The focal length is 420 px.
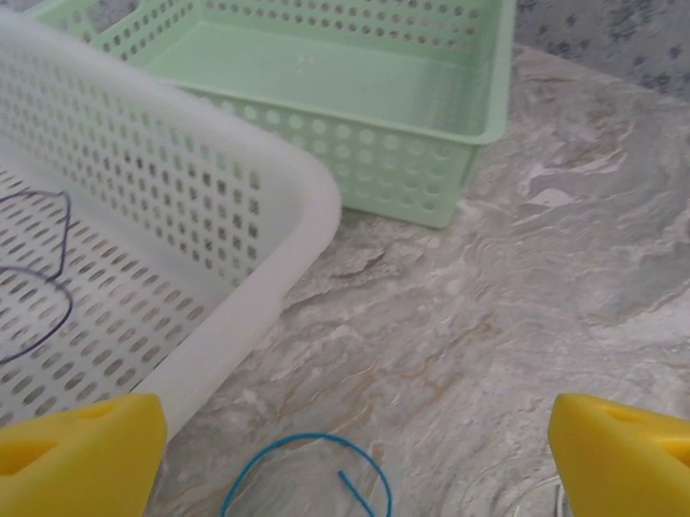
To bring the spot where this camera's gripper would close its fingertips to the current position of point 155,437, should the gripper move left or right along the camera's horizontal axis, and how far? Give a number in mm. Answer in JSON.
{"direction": "left", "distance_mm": 44}

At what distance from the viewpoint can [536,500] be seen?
0.630 ft

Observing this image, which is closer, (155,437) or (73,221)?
(155,437)

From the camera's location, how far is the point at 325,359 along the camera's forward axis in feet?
0.76

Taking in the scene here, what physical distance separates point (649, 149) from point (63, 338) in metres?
0.46

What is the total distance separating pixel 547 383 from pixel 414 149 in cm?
14.8

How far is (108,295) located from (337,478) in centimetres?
16.3

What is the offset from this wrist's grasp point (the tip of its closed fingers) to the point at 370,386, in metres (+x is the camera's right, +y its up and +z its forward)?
(0.009, -0.032, 0.130)

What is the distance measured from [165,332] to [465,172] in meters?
0.19

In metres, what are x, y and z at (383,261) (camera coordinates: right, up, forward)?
(0.021, -0.001, 0.275)

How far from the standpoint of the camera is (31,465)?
0.06 metres

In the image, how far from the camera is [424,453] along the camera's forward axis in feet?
0.67

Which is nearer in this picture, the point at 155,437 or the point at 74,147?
the point at 155,437

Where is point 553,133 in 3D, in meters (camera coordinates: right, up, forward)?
(0.180, 0.112, 0.372)

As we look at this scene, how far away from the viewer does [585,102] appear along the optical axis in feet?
1.33

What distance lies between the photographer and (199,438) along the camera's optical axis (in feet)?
0.67

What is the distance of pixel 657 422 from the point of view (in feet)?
0.24

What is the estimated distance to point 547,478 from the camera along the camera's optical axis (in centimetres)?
19.8

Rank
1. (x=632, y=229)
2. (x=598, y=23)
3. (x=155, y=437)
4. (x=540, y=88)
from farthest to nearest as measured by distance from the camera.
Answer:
(x=598, y=23)
(x=540, y=88)
(x=632, y=229)
(x=155, y=437)

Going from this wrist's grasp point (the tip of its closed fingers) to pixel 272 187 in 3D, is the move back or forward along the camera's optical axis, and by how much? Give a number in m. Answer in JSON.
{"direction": "forward", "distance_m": 0.086}

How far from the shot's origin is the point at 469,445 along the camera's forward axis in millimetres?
206

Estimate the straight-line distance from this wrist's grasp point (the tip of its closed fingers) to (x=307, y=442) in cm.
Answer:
12.6

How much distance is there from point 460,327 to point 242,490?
143mm

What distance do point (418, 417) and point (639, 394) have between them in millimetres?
122

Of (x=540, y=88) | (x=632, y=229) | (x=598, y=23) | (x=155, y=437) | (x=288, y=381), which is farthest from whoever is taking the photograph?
(x=598, y=23)

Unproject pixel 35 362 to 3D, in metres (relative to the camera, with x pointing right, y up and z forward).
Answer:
(-0.163, -0.053, 0.216)
